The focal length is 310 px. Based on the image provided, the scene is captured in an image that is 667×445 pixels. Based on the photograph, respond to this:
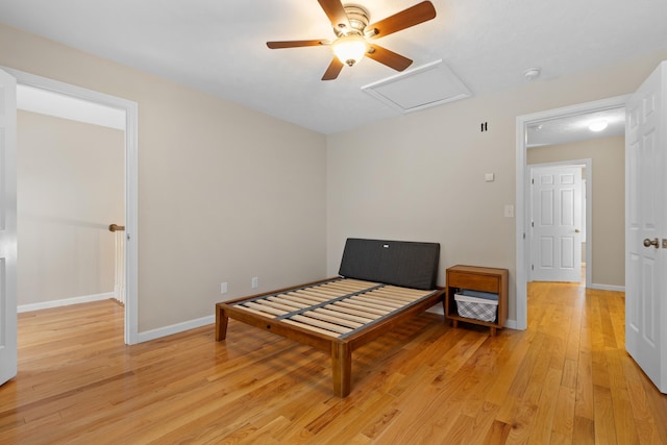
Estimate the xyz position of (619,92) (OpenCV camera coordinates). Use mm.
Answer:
(2384, -1085, 2602)

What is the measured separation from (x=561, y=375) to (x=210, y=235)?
3.21 meters

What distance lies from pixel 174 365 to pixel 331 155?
3.32m

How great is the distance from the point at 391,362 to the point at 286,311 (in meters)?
0.93

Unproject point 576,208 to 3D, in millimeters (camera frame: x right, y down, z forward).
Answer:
(4290, -239, 5504)

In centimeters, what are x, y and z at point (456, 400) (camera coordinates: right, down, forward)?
(74, 106, 186)

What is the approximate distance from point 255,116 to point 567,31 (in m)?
2.97

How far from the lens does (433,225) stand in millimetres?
3666

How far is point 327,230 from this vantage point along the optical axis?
4.70 meters

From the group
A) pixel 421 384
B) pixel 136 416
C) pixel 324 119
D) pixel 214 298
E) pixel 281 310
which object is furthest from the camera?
pixel 324 119

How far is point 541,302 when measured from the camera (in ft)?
13.3

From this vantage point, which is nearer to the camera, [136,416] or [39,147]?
[136,416]

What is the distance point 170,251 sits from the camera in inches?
117

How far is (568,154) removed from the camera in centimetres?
518

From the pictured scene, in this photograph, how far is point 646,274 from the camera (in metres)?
2.15

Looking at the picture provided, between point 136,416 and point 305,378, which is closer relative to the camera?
point 136,416

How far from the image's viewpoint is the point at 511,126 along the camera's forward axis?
10.2 feet

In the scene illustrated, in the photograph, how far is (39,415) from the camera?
5.62ft

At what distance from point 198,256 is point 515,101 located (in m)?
3.53

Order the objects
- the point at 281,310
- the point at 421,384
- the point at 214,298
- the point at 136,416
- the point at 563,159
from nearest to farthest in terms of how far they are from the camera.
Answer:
the point at 136,416, the point at 421,384, the point at 281,310, the point at 214,298, the point at 563,159

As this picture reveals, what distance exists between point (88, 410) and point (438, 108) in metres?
3.94

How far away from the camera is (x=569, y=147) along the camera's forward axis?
5180 millimetres

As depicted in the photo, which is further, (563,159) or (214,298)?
(563,159)
